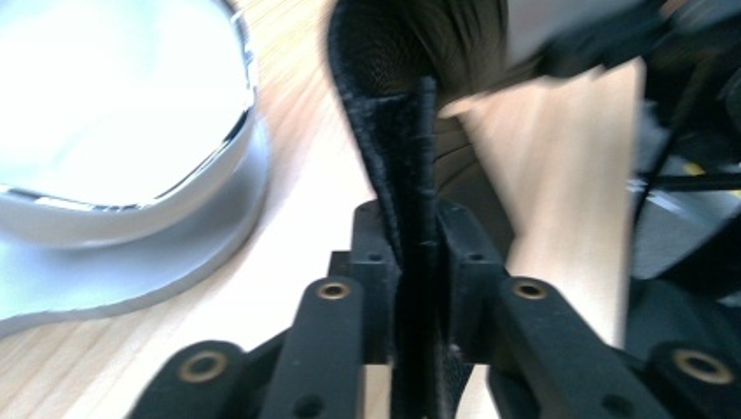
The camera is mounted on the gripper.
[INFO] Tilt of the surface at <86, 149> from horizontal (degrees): 10
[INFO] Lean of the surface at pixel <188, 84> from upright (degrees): 22
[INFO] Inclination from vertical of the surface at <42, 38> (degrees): 1
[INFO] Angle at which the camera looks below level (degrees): 58
